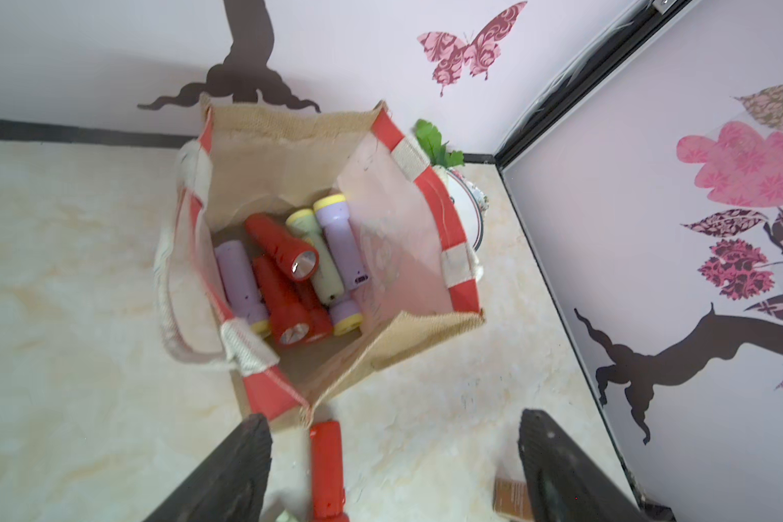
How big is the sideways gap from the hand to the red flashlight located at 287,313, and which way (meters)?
Roughly 0.12 m to the left.
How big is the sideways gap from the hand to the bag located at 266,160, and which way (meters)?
Roughly 0.12 m to the left.
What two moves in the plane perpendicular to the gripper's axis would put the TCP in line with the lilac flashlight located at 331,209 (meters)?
Move the gripper 0.08 m to the left and 0.08 m down.
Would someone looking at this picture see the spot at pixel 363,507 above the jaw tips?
No.
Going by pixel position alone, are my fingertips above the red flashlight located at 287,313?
No.
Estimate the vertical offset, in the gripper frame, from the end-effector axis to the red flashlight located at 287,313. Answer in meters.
The up/down move of the end effector in its own frame that lines it up with the red flashlight located at 287,313 is 0.16 m down.
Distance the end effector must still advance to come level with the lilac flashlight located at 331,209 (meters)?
0.37 m.
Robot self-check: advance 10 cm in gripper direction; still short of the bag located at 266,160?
Yes
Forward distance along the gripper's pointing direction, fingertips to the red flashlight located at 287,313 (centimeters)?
Approx. 27 cm.
